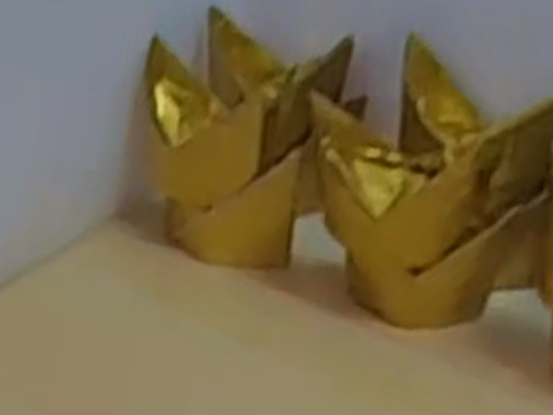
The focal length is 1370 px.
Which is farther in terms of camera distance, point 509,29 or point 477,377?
point 509,29

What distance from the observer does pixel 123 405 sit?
0.43 m

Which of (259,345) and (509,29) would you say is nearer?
(259,345)

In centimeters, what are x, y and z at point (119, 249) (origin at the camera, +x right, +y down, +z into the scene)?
(-5.6, 1.5, 49.2)

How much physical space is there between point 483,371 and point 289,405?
62 millimetres

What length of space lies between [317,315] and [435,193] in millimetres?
62

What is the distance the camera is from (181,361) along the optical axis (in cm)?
44.8

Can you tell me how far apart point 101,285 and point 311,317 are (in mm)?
73

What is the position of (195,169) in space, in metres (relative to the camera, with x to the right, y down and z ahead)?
(-0.028, -0.013, 0.470)

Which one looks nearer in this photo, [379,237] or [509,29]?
[379,237]

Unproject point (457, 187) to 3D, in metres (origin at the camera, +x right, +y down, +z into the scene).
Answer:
(0.054, -0.006, 0.435)

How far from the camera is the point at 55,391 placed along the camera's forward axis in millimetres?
431

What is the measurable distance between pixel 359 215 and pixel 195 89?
0.09 meters

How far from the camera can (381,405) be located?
17.01 inches

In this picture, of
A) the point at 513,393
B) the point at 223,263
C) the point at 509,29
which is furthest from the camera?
the point at 509,29

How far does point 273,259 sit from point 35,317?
0.09 m

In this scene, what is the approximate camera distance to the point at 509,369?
1.459 feet

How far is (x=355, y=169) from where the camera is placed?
1.481 feet

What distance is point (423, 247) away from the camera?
44.2 cm

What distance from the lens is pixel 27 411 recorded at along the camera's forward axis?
420 millimetres

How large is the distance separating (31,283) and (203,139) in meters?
0.08

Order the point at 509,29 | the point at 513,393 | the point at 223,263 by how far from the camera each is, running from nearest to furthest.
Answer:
1. the point at 513,393
2. the point at 223,263
3. the point at 509,29

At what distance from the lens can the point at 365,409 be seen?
1.412 ft
